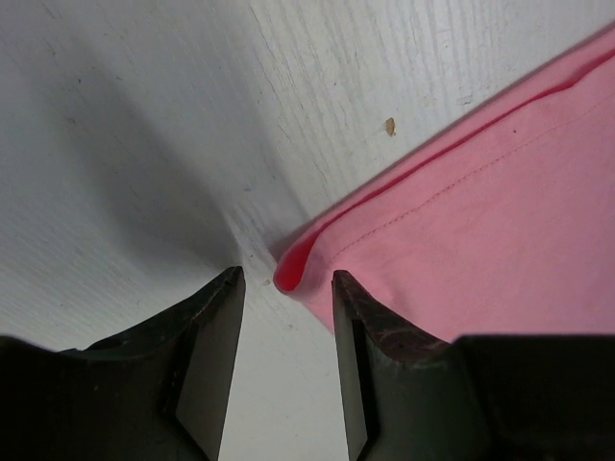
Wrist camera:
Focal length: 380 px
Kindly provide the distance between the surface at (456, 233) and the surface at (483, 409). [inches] 6.0 in or so.
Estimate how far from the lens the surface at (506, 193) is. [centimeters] 16.4 cm, roughly.
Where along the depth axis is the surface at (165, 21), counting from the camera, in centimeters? 9.6 cm from the camera.
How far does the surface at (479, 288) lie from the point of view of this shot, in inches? Close to 8.0 in.
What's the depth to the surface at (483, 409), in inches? Roughly 1.2 in.
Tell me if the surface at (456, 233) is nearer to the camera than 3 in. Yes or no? No
